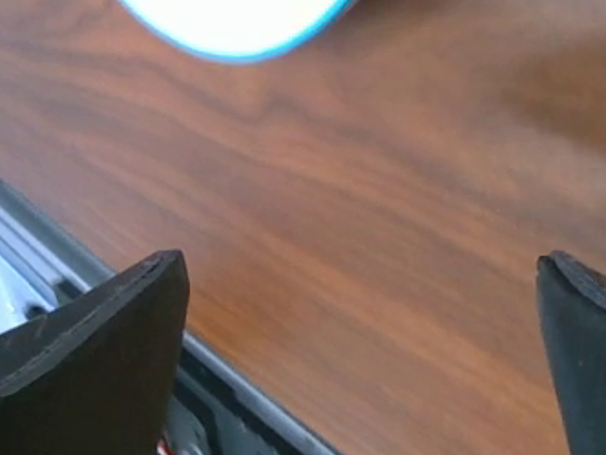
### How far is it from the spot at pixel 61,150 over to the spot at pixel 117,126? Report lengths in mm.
101 millimeters

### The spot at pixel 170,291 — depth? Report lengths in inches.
5.6 inches

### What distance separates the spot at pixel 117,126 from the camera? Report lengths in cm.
35.5 centimeters

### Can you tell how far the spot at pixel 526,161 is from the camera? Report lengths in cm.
16.7 centimeters

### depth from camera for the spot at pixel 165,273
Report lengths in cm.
13.7 centimeters

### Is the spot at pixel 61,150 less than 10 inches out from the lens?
No

